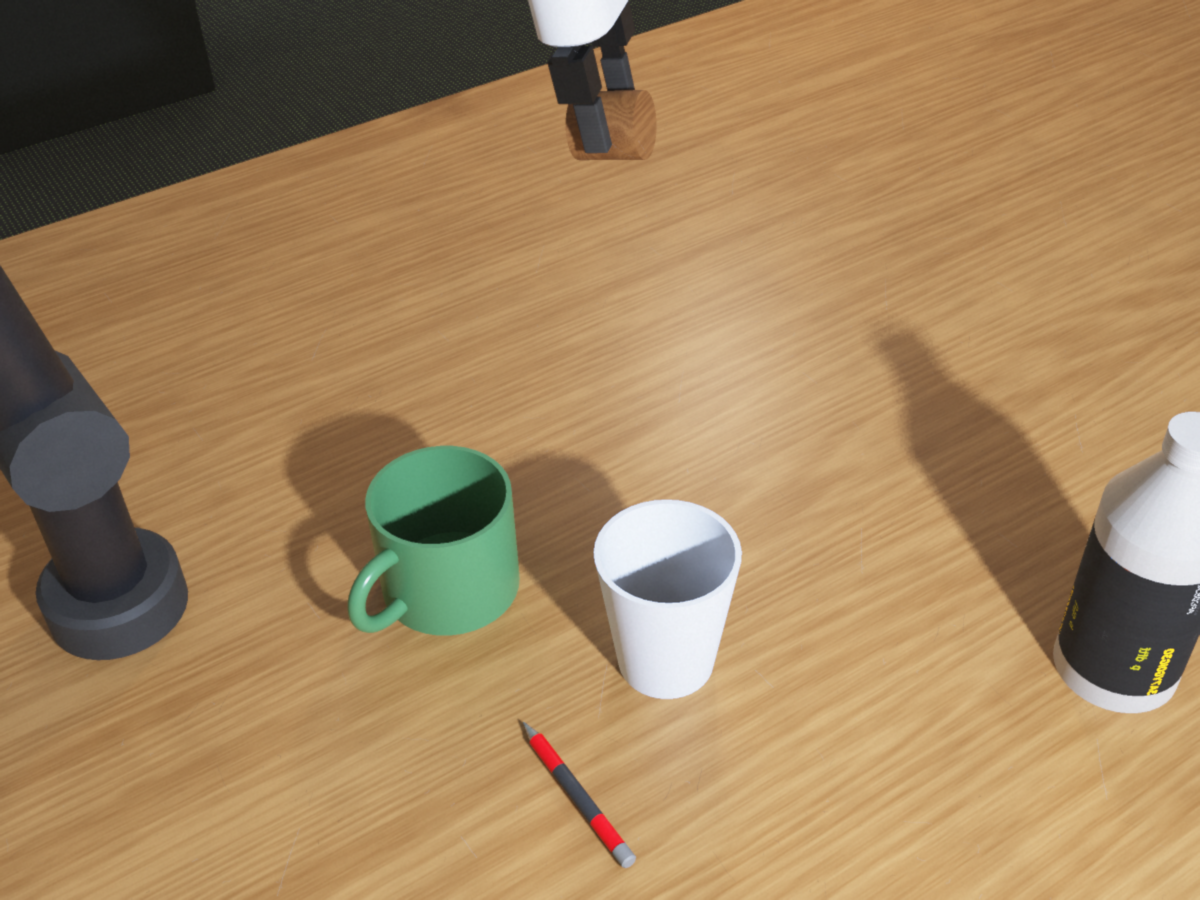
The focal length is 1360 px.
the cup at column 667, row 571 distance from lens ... 77.7 cm.
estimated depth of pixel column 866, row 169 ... 117.1 cm.
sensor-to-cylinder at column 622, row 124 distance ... 82.9 cm.
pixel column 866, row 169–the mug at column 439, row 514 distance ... 54.0 cm.
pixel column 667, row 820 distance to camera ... 70.8 cm.
